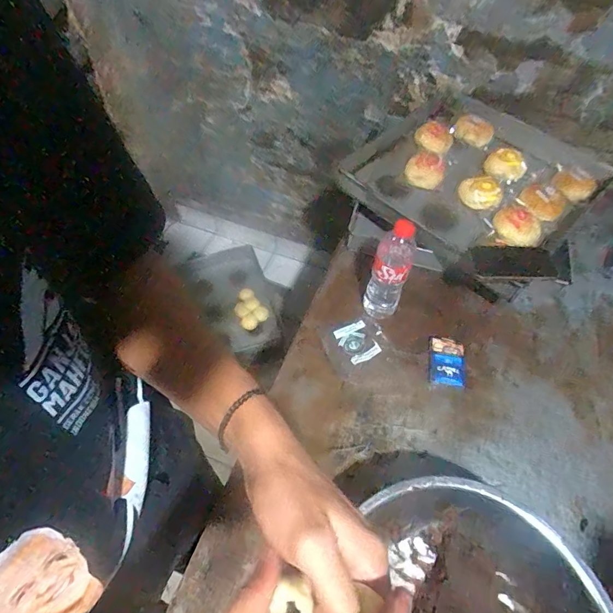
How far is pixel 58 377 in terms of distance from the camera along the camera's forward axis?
0.253m

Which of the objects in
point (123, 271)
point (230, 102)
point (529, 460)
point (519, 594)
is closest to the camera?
point (123, 271)

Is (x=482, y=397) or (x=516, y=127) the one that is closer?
(x=482, y=397)

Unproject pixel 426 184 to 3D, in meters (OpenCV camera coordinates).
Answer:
(0.277, -0.282, 0.966)

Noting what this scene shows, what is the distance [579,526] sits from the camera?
0.652m

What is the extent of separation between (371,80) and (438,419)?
1017mm

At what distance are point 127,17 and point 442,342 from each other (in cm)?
143.9

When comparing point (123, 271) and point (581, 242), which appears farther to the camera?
point (581, 242)

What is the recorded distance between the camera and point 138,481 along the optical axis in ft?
1.165

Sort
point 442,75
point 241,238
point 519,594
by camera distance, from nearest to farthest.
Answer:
point 519,594 → point 442,75 → point 241,238

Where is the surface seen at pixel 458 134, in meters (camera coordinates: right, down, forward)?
(0.401, -0.453, 1.104)

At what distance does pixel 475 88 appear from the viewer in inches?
45.34

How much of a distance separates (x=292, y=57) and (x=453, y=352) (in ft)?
3.187

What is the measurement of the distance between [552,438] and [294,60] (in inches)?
45.88

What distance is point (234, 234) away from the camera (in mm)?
1911

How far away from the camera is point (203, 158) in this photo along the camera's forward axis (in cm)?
171.1

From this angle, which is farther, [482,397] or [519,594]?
[482,397]

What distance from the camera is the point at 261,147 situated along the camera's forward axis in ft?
5.070

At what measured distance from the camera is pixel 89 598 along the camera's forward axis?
29.8cm

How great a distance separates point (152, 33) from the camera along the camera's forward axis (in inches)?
54.00

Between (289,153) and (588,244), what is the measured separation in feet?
3.204

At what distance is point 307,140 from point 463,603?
4.300 ft

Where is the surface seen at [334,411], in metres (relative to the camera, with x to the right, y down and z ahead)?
(0.049, 0.184, 0.732)
